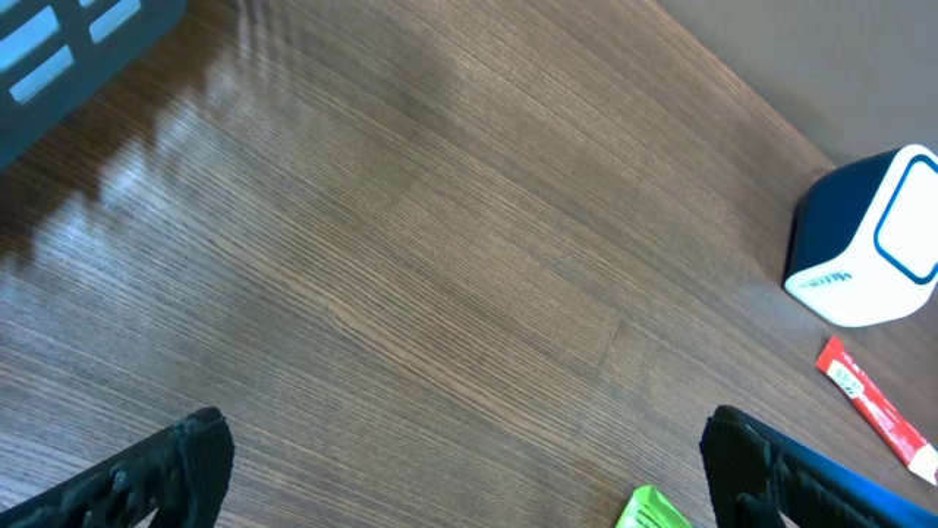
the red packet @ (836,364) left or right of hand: Right
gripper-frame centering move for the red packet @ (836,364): Right: 30.8 centimeters; down: 17.6 centimeters
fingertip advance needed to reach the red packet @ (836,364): 24.8 centimeters
